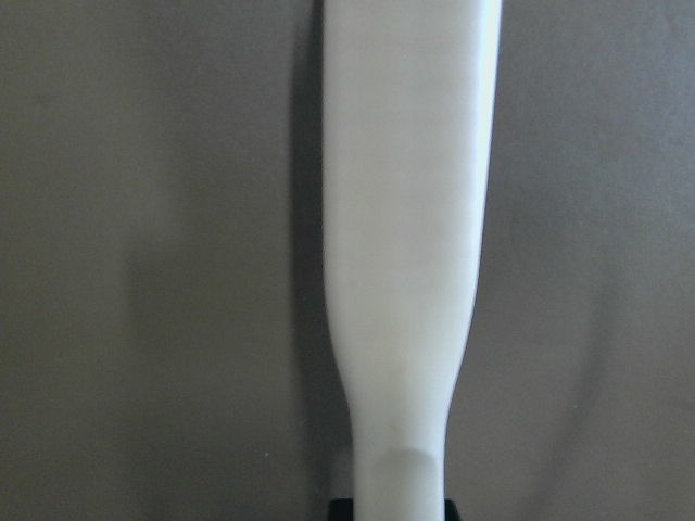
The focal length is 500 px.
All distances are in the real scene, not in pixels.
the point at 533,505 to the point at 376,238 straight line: 0.15 m
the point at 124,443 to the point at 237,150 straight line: 0.12 m
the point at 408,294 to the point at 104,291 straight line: 0.11 m
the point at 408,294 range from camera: 0.14 m
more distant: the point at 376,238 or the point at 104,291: the point at 104,291
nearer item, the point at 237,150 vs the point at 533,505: the point at 237,150
